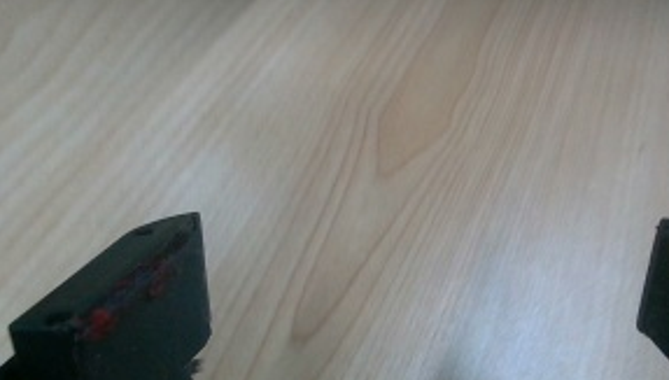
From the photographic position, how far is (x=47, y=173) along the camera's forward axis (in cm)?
15.2

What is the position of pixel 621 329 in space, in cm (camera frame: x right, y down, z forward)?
(8.4, 4.1, 13.9)

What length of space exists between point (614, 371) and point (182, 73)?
0.163 metres

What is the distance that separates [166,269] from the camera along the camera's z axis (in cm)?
7.8

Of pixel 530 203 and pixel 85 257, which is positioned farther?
pixel 530 203

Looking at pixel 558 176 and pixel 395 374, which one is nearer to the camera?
pixel 395 374

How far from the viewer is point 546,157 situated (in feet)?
0.565

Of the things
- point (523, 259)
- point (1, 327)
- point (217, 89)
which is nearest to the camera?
point (1, 327)

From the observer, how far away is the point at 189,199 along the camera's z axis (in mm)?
151

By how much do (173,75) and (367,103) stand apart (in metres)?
0.065

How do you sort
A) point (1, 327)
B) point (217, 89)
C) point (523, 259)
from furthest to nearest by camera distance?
point (217, 89) > point (523, 259) > point (1, 327)

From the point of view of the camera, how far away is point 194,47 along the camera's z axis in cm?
18.5

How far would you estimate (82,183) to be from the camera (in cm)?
15.1

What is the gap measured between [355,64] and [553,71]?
7.9 cm

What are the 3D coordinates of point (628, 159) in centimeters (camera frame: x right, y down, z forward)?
(10.6, -1.1, 17.5)

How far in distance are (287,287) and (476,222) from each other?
6.2 centimetres

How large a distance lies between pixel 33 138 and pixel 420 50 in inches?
5.25

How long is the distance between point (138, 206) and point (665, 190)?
0.173 meters

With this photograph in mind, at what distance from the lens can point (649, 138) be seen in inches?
7.17

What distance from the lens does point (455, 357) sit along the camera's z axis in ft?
0.429

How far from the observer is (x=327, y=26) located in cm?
19.8

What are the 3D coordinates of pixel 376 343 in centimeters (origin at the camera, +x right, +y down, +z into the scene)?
(1.1, 4.1, 13.1)

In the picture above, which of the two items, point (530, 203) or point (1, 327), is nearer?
point (1, 327)
